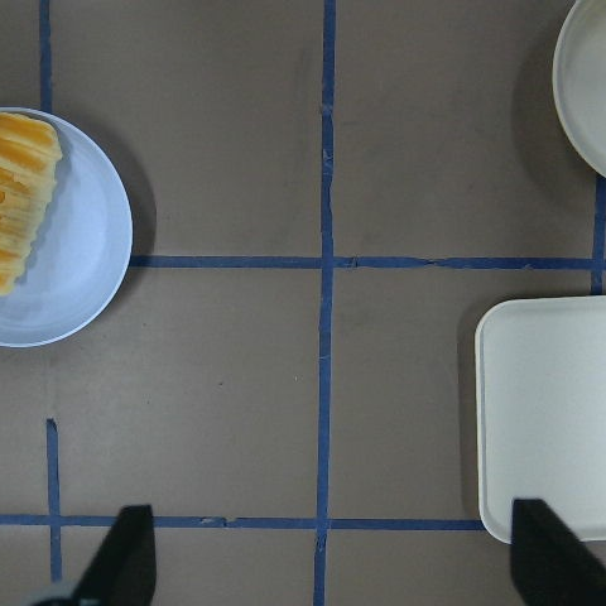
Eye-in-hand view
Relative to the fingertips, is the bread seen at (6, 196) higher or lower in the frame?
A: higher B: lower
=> A
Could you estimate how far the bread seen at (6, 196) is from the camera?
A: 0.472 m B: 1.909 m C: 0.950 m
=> A
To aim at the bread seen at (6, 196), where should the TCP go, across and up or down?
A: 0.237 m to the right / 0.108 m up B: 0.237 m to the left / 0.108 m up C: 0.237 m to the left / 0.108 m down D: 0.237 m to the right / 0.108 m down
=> B
